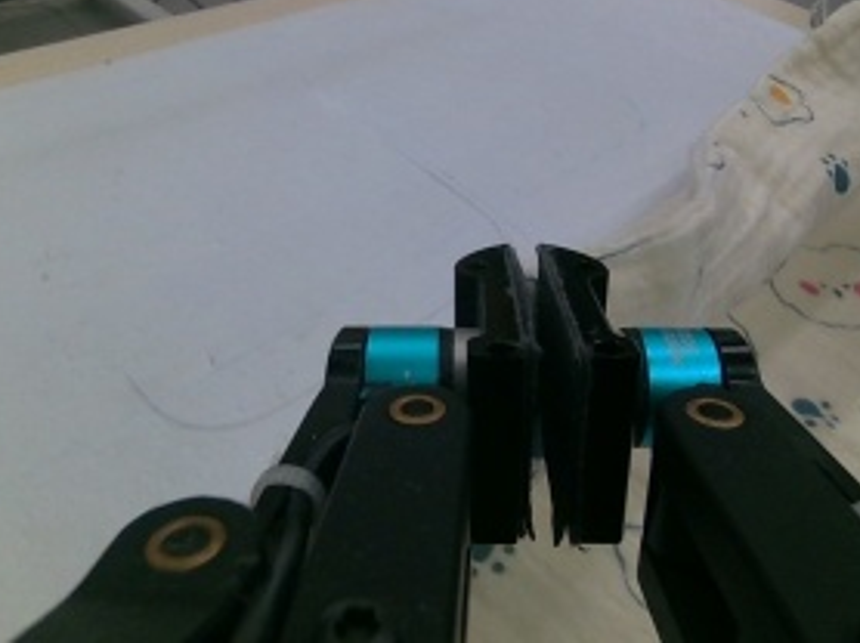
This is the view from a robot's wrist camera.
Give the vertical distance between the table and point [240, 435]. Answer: 0.0 in.
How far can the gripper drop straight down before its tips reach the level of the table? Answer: 3.6 in.
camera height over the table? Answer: 6.8 in.
